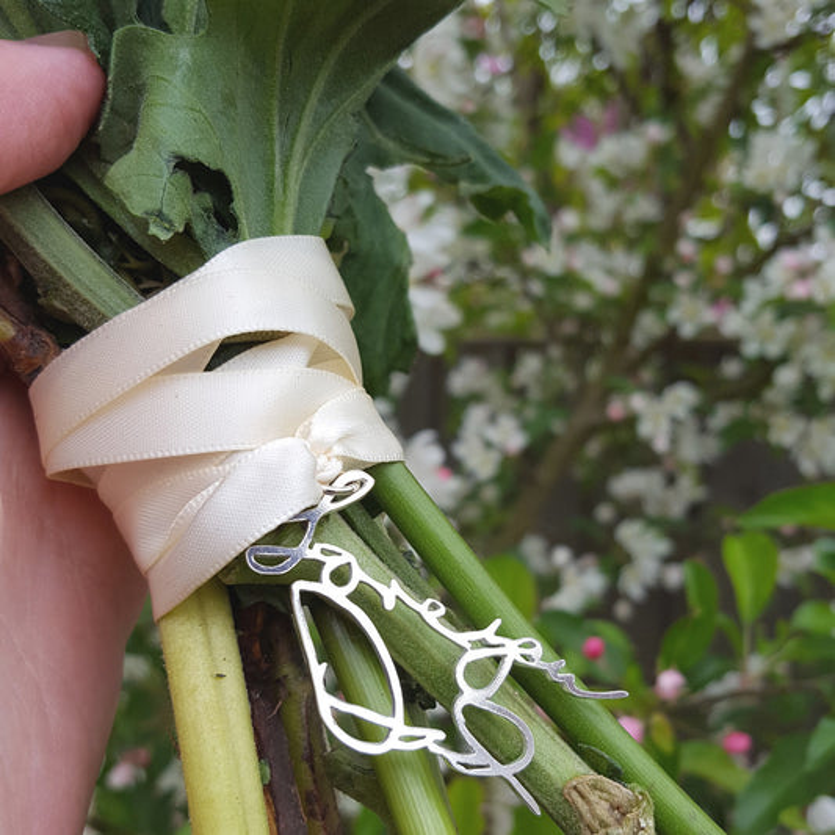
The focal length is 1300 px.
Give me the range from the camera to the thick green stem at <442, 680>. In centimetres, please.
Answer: 18.5 cm
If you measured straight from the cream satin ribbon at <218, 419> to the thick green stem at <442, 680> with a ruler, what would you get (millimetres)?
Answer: 49 mm
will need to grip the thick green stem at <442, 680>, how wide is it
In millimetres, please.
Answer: 8 mm
